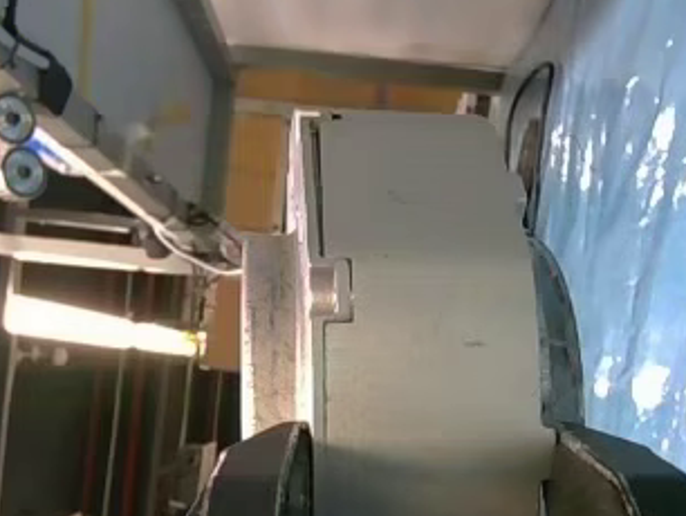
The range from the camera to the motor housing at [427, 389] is 9.4 cm.
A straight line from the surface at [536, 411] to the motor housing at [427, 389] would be 1.2 cm long.
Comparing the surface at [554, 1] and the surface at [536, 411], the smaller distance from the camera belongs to the surface at [536, 411].
